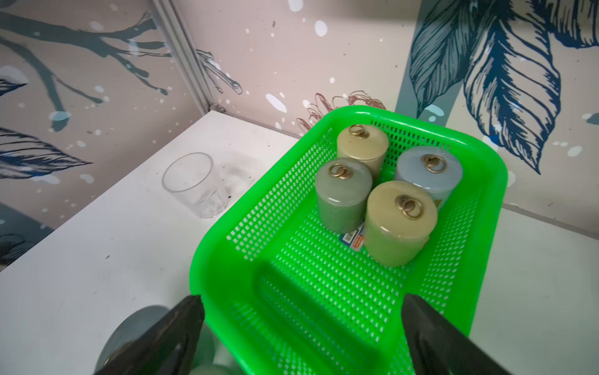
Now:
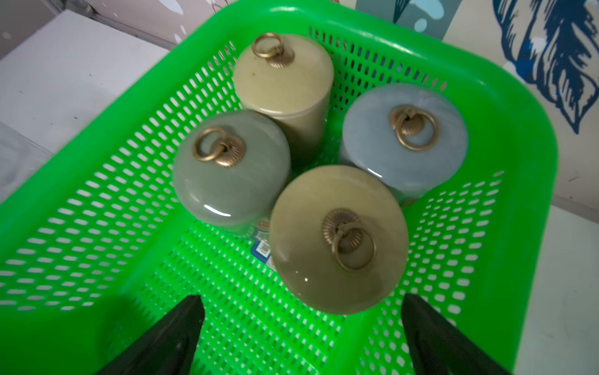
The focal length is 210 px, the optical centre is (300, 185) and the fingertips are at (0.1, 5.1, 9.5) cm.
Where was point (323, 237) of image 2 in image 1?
[396, 205]
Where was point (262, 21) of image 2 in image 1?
[347, 118]
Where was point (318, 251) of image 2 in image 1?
[394, 210]
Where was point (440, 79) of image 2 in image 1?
[446, 144]
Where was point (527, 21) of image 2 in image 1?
[488, 117]
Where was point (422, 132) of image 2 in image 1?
[438, 165]
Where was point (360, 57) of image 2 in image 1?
[400, 134]
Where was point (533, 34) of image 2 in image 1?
[493, 123]
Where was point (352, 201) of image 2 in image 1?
[408, 192]
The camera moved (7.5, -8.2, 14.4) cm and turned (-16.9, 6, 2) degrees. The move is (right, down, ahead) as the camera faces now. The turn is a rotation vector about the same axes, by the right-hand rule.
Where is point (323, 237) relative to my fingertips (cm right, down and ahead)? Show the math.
Match in image 1: (396, 205)
Lens distortion: small
Without the rotation = (396, 205) rotated by (16.9, -6, -2) degrees = (371, 140)
Shift in y = 140 - 237 = -97 px
Pixels from centre = 140 - 185 = -45 px
Depth = (focal length * move down - pixels from centre * move ahead) / shift = (210 * (-8.2) - (-45) * 14.4) / (-97) = (-1722 - (-648)) / (-97) = -1074 / (-97) = 11.1 cm
Right of the camera ≈ 1.2 cm
Down from the camera ≈ 2.5 cm
From the fingertips = (right, down, depth) - fingertips = (1.2, 2.5, 11.1) - (0.1, 5.1, 9.5) = (1.1, -2.6, 1.6) cm
Between the fingers? no
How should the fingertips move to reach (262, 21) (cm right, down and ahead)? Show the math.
Match in image 1: (347, 118)
Lens distortion: small
Without the rotation = (347, 118) rotated by (16.9, -6, -2) degrees = (326, 41)
Shift in x = 326 - 262 = 64 px
Pixels from centre = 326 - 300 = 26 px
Depth = (focal length * move right - pixels from centre * move ahead) / shift = (210 * 7.5 - 26 * 14.4) / 64 = (1575 - 374.4) / 64 = 1200.6 / 64 = 18.8 cm
Right of the camera ≈ -3.4 cm
Down from the camera ≈ -13.7 cm
From the fingertips = (right, down, depth) - fingertips = (-3.4, -13.7, 18.8) - (0.1, 5.1, 9.5) = (-3.5, -18.8, 9.3) cm
Between the fingers? no
